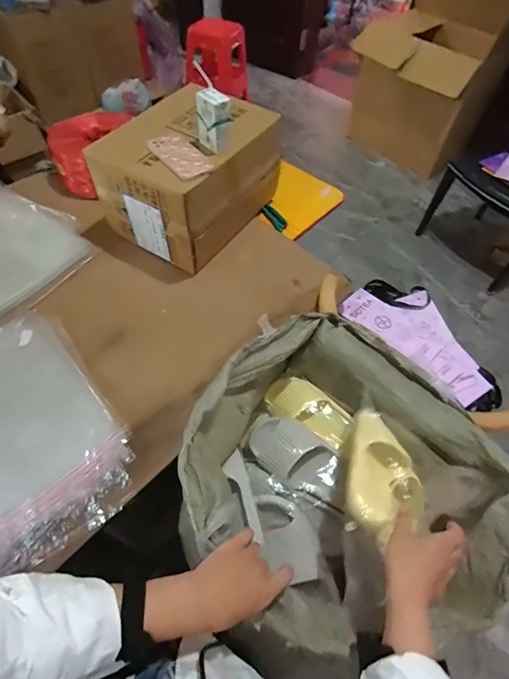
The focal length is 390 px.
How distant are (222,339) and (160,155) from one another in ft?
1.34

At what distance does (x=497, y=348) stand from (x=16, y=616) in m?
1.71

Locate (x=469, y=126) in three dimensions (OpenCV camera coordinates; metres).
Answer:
(1.069, -1.060, 1.922)

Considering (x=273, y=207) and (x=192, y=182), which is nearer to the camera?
(x=192, y=182)

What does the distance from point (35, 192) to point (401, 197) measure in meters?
1.71

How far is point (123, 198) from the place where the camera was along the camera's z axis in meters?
0.86

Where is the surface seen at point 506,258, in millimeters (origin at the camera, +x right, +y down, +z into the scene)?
(1110, -354, 1699)

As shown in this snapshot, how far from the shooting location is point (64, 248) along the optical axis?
3.088ft

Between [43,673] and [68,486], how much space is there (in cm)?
38.6

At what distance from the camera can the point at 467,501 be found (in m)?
0.46

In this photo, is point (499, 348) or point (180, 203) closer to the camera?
point (180, 203)

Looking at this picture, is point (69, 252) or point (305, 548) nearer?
point (305, 548)

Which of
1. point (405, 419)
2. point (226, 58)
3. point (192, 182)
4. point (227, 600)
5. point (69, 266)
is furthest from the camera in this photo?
point (226, 58)

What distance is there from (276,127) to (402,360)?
61.3 cm

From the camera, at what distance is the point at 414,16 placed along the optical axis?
177.9cm

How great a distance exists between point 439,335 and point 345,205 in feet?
4.01

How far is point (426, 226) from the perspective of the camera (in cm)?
189.0

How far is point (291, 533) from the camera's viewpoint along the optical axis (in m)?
0.65

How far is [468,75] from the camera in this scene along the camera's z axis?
70.52 inches

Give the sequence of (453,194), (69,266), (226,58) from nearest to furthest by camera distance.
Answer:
(69,266), (453,194), (226,58)

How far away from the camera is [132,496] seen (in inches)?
27.02

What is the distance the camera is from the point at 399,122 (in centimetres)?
205.6

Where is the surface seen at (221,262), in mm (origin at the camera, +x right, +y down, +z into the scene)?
(-83, -193, 970)
